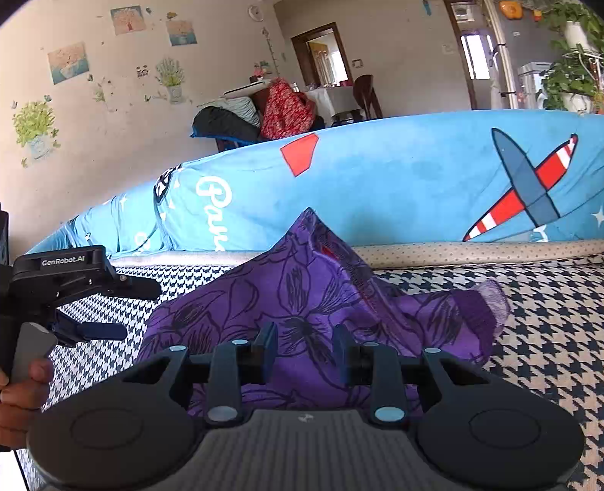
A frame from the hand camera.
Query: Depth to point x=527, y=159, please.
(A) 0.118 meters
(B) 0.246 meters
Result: B
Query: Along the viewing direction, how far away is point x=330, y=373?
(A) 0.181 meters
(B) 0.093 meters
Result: A
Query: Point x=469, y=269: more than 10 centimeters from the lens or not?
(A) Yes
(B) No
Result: A
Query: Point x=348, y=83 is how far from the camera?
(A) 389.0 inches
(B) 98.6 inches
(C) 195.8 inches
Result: B
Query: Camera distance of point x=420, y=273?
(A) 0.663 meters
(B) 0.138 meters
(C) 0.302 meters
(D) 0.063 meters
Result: C
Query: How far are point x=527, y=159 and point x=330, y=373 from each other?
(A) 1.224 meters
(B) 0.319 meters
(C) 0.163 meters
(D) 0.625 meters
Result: B
